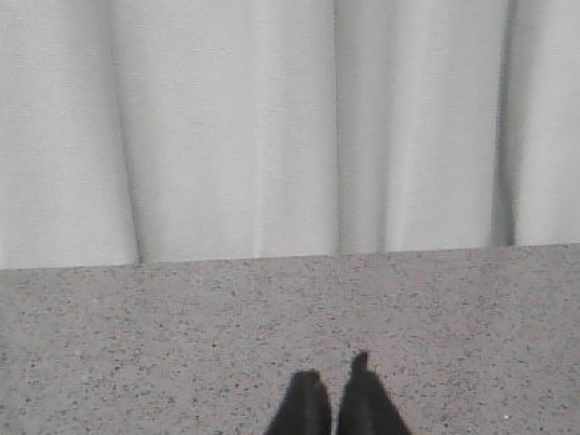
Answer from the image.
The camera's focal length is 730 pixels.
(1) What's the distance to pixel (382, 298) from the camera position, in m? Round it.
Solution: 0.53 m
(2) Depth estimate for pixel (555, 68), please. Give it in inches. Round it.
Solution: 21 in
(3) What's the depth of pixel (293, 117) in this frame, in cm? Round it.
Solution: 52 cm
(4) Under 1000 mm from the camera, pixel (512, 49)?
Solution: yes
